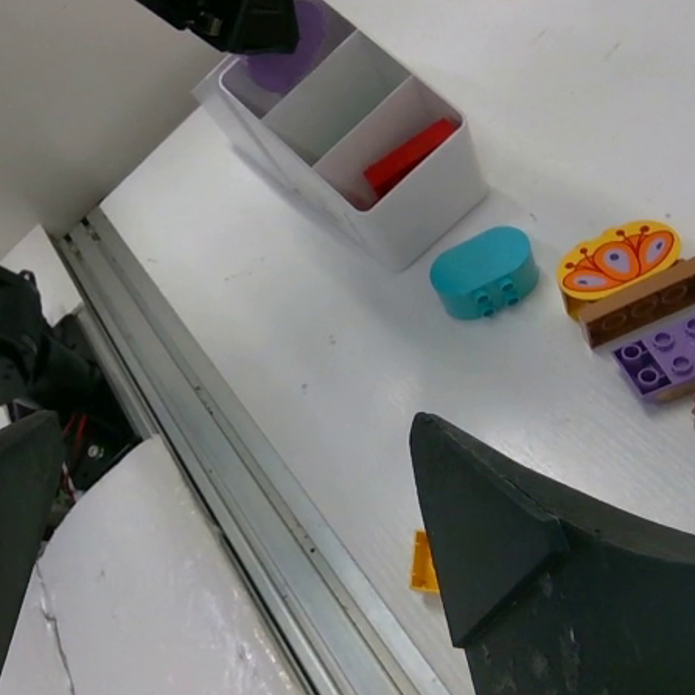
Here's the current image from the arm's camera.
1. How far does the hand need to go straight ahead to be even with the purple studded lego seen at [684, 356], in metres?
roughly 0.112 metres
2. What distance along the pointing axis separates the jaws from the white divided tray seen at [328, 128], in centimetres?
roughly 33.8 centimetres
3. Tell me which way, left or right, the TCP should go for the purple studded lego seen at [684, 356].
right
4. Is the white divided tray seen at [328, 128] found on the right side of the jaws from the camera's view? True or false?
true
